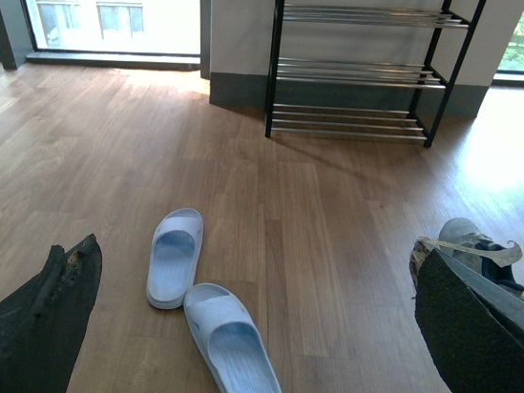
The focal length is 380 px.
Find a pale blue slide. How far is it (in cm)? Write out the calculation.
Location: (223, 330)
Opposite edges: (202, 356), (257, 329)
Apparent size = √((257 - 202)² + (356 - 329)²) = 61 px
Actual size ≈ 8.8 cm
Depth = focal length × actual size / apparent size = 380 × 8.8 / 61 = 54.8 cm
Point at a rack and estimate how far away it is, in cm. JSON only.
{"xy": [400, 125], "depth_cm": 122.9}
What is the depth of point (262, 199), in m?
0.900
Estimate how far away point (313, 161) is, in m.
1.040
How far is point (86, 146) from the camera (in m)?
1.119
